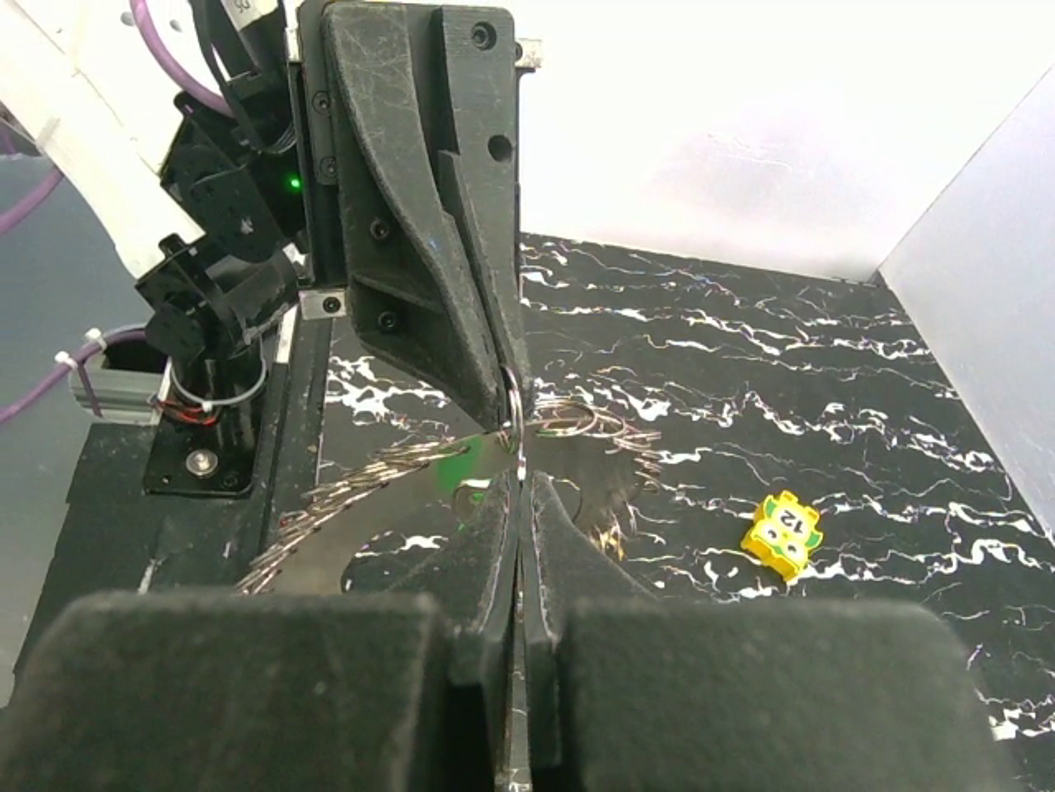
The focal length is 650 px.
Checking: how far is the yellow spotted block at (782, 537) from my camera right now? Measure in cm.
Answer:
52.9
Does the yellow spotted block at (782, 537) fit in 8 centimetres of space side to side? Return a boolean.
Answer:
True
